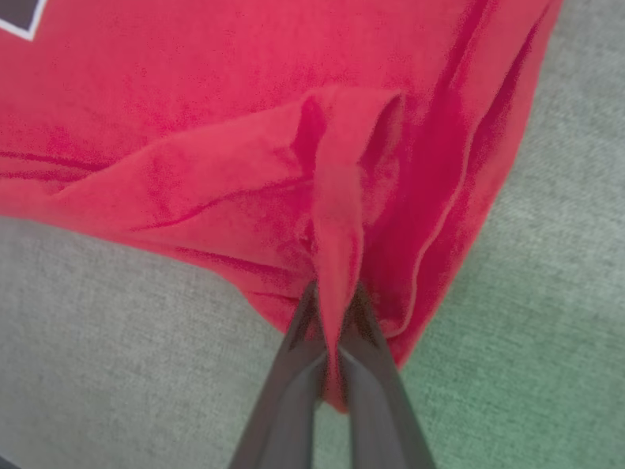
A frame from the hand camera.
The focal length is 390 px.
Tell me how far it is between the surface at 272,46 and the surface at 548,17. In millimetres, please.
around 68mm
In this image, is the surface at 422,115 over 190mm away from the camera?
no
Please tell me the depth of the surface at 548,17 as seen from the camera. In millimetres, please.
around 85mm
